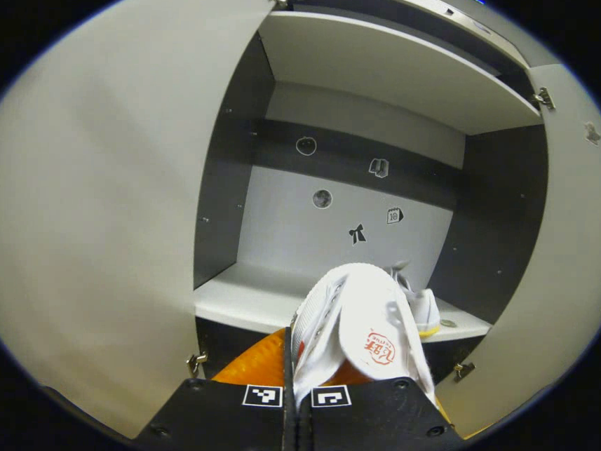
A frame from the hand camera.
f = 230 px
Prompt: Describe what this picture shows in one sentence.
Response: A gripper with black-and-white square markers holds a white item with red printing in front of an open cabinet with stickers on its back panel.

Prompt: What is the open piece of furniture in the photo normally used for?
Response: Storing things

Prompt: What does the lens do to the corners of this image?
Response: The corners are darkened to black by the wide-angle, fisheye-style lens.

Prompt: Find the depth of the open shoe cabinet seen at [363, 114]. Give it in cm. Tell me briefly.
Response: Estimated at 35.6 cm.

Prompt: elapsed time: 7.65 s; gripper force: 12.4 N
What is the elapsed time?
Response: 7.65 s

